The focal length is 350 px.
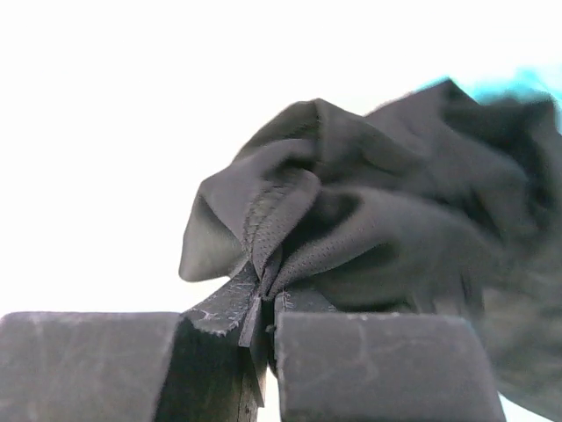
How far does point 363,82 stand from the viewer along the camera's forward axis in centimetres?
41.9

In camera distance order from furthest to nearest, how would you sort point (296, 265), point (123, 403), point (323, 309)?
point (296, 265), point (323, 309), point (123, 403)

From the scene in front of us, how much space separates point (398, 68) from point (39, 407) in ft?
1.44

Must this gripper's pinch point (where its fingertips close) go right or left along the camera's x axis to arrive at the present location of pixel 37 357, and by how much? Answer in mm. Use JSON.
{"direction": "left", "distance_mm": 18}

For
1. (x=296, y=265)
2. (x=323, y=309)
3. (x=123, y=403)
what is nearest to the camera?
(x=123, y=403)

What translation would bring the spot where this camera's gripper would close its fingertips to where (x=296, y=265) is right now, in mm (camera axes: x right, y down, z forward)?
(8, -1, -42)

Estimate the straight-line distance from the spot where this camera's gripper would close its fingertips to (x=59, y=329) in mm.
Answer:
117

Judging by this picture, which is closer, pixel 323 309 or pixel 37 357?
pixel 37 357

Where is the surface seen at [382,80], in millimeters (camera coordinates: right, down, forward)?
(112, -152, 407)

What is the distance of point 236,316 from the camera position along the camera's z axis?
76 millimetres

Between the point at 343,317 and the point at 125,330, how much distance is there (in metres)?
0.02

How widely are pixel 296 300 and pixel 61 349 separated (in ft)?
0.20

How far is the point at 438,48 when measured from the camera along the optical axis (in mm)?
377

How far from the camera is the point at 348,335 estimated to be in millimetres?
33

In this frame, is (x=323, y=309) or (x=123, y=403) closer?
(x=123, y=403)

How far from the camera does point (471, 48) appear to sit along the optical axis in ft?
1.17

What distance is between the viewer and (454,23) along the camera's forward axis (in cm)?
36.9

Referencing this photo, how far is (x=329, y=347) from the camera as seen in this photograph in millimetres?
32

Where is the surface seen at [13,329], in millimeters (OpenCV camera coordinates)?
(-27, 12, 33)

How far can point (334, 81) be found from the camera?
440mm

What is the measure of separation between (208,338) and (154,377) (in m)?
0.01

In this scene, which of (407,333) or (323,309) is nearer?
(407,333)

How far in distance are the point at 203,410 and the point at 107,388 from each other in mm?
21

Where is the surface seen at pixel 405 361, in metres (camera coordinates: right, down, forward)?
(0.010, 0.014, 0.030)

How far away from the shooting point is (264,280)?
4.01 inches

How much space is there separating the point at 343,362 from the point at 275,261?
0.08 m
